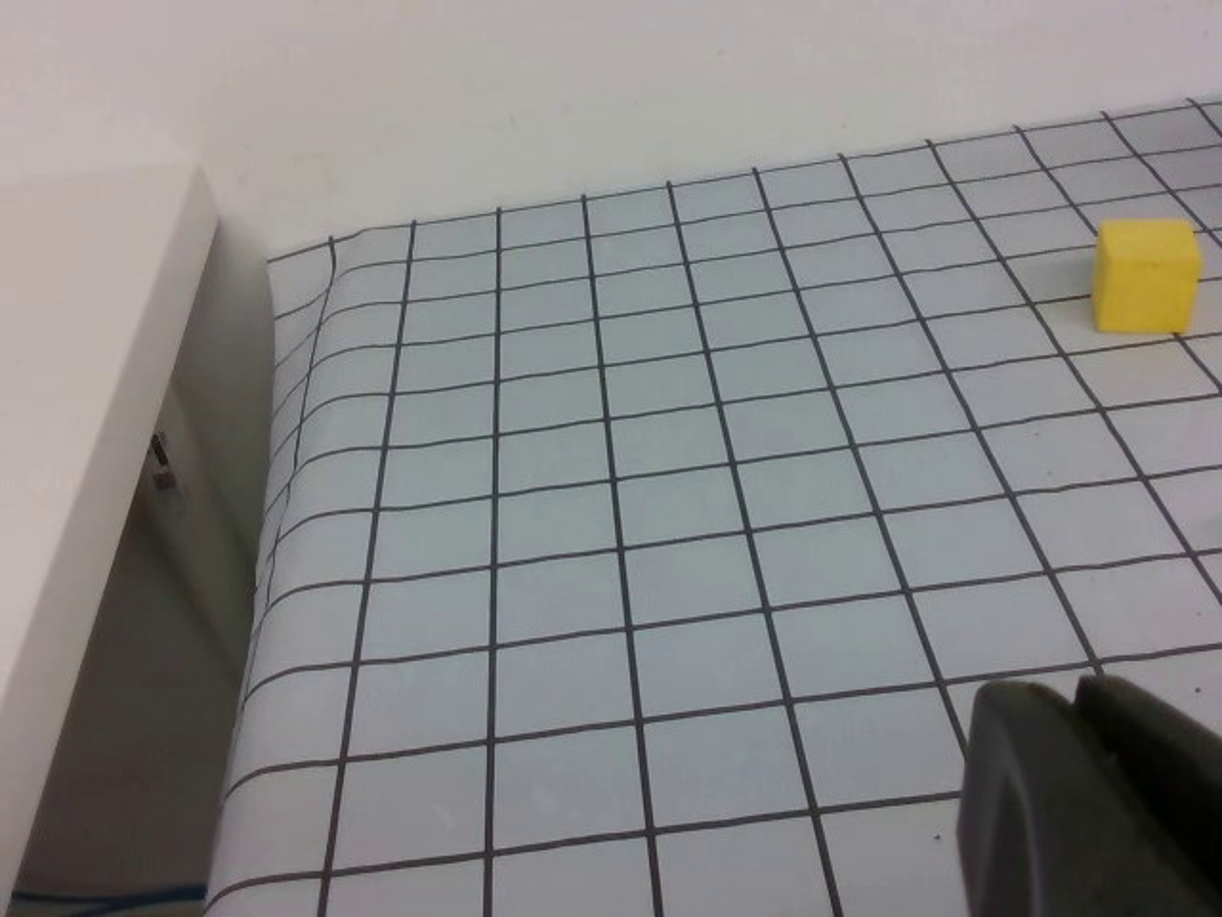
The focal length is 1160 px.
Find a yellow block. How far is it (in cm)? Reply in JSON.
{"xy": [1148, 258], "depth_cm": 53.6}
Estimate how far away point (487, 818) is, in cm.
39.0
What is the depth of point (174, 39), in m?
0.68
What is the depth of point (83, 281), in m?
0.62
